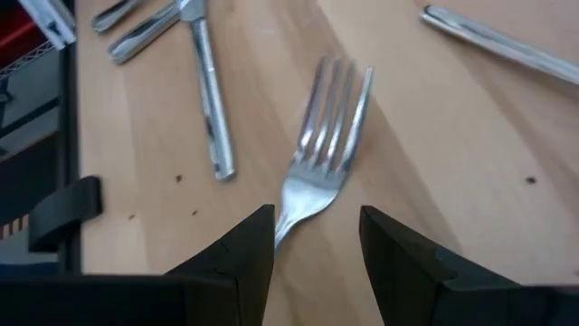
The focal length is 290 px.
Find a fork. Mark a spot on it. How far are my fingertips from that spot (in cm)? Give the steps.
Where the fingertips would meet: pixel (319, 214), depth ≈ 10.9 cm
Fork: pixel (310, 192), depth ≈ 13.5 cm
Forward = object depth - fingertip depth = 13.5 - 10.9 = 2.6 cm
Right of the fingertips ≈ -0.1 cm
Down from the fingertips ≈ -0.6 cm
Straight-line distance = √(forward² + right² + down²) = √(2.6² + (-0.1)² + (-0.6)²) = 2.7 cm
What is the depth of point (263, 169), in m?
0.15
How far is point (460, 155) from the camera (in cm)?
12.1
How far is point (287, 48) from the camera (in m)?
0.17
